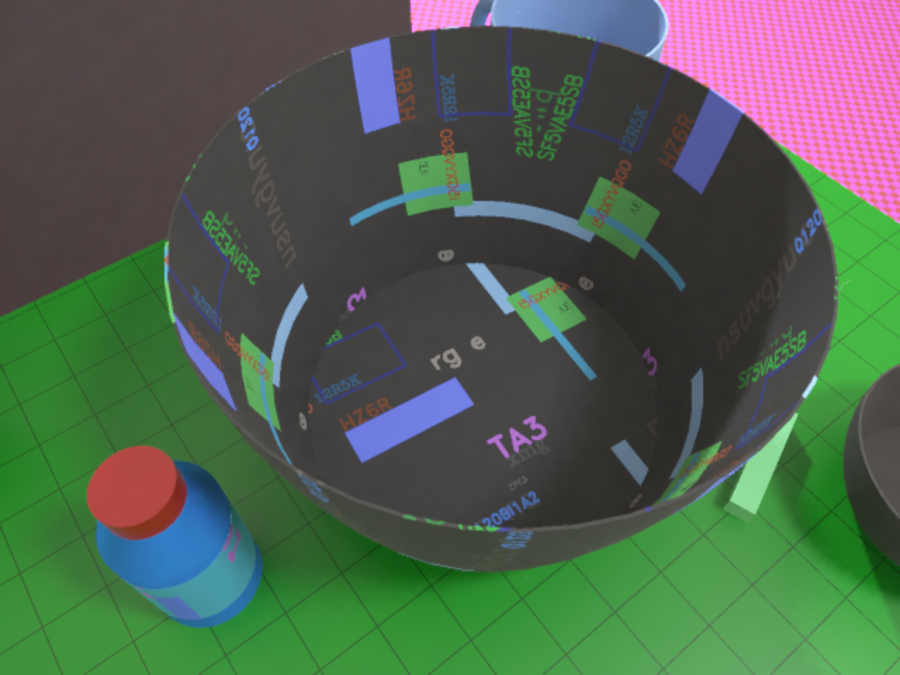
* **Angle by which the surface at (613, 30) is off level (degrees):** 89°
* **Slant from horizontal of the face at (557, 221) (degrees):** 74°
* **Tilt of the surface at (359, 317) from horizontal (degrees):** 1°
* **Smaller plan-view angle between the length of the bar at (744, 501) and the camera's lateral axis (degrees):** 57°
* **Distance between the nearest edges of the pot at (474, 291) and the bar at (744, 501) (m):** 0.04 meters
